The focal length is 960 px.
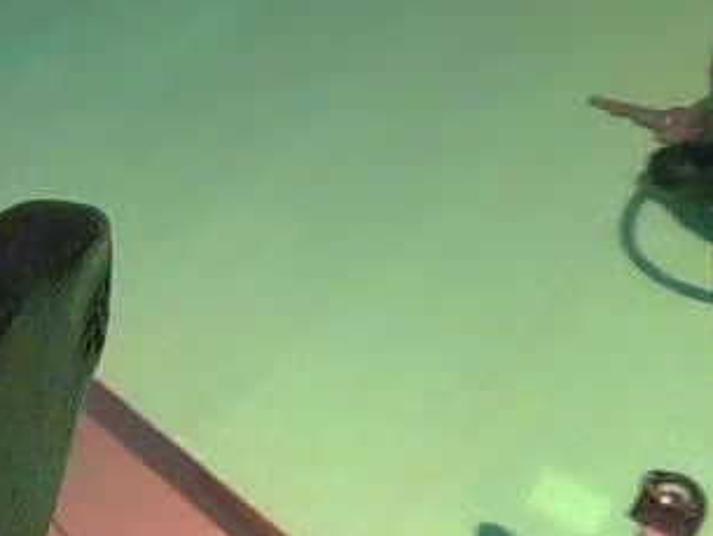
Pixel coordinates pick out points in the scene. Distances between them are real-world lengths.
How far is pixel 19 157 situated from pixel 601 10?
0.300 metres

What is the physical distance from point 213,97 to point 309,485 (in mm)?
210

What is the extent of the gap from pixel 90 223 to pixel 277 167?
0.347 metres

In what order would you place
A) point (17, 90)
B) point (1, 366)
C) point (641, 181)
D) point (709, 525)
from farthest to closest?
1. point (17, 90)
2. point (641, 181)
3. point (709, 525)
4. point (1, 366)

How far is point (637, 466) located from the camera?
13.27 inches

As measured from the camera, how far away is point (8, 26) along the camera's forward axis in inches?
20.44

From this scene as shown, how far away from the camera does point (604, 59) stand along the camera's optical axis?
1.490 feet

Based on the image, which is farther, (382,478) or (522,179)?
(522,179)

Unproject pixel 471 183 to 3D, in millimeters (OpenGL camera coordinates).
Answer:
(50, 37, -418)

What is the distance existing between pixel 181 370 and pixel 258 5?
0.225 m

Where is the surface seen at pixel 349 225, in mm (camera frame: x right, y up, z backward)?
(-3, 18, -412)

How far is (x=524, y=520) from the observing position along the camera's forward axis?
33.1cm

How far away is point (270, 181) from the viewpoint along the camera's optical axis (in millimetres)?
431

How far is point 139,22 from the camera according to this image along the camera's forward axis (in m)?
0.509

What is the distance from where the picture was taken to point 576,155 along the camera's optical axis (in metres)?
0.421

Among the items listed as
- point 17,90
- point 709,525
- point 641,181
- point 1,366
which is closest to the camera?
point 1,366

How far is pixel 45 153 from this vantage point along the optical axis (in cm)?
45.7

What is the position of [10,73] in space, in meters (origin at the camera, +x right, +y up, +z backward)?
(-0.184, 0.103, -0.494)

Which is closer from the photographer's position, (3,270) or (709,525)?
(3,270)

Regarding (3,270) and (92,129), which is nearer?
(3,270)

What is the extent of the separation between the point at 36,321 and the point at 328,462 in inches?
11.06

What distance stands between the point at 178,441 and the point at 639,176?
220mm

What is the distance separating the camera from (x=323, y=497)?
1.123 ft
